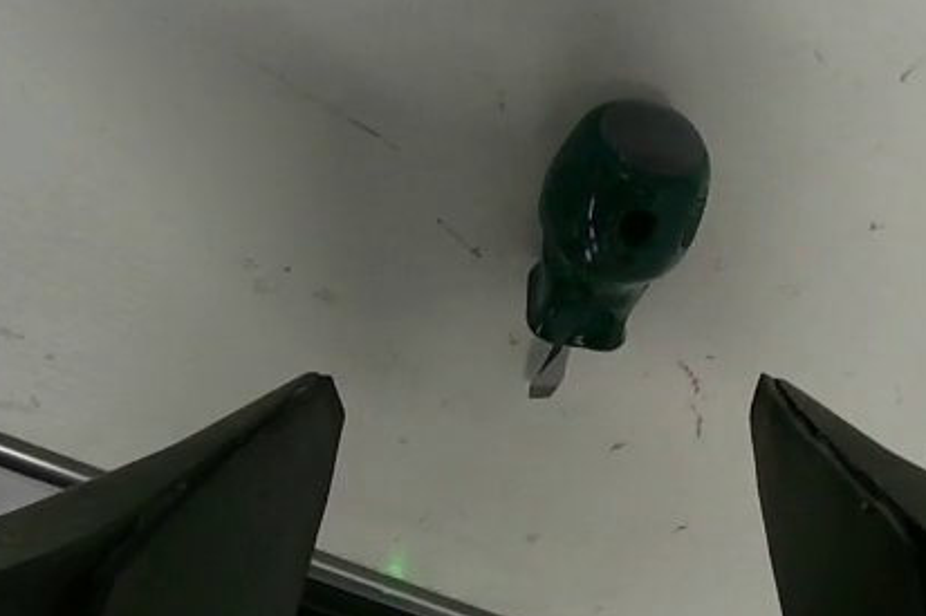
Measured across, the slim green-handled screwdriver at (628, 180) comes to 3 cm.
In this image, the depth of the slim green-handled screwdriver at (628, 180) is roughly 17 cm.
